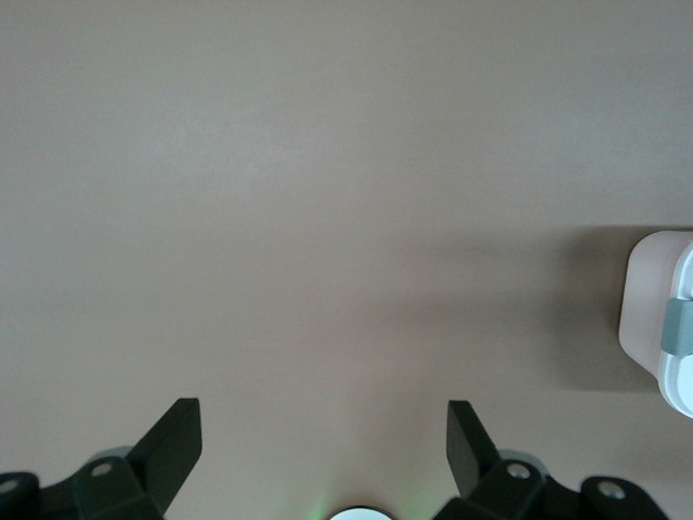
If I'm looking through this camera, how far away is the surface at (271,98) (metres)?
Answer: 0.586
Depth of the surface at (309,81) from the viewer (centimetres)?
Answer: 58.1
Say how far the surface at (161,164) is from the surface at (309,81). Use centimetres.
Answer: 24.4
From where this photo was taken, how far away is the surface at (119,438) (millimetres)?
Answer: 690
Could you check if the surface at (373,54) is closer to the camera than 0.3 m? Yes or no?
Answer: No
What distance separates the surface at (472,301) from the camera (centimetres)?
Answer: 62.7
